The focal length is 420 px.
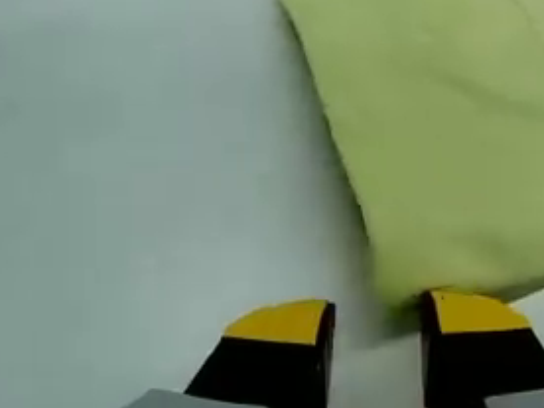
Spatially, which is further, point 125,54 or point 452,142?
point 125,54

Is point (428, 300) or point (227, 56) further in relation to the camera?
point (227, 56)

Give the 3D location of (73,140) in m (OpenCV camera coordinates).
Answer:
(-0.091, -0.024, 0.175)

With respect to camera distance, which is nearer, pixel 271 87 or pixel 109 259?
pixel 109 259

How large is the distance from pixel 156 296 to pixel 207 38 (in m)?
0.14

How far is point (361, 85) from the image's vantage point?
174 millimetres

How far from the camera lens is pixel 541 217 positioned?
0.14 metres

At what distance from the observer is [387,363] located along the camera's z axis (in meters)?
0.12

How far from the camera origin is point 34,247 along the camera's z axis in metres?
0.15

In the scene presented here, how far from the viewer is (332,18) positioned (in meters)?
0.20

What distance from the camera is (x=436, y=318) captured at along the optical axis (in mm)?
100

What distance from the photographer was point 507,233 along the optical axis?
0.443 ft

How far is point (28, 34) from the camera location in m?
0.22

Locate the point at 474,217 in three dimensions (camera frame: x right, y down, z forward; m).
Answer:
(0.071, 0.007, 0.138)

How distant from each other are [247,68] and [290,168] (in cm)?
6.3

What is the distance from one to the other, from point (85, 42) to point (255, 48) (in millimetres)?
102

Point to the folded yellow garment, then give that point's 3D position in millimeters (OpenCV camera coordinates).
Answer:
(515, 121), at (110, -34, 164)

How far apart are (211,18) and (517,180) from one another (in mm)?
179

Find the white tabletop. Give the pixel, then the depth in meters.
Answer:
(52, 150), 0.172 meters
